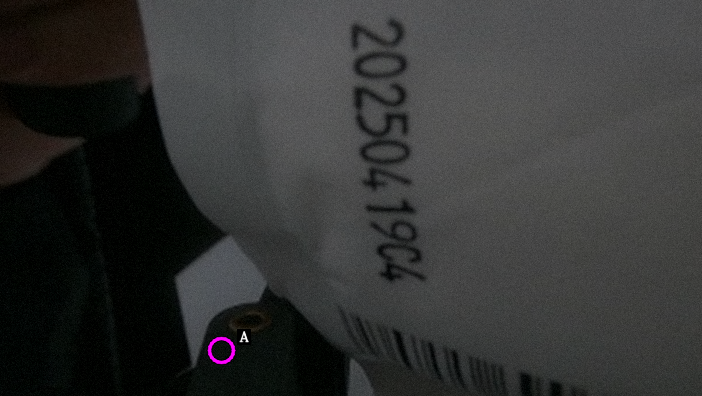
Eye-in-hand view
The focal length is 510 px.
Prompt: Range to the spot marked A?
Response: 7.8 centimetres

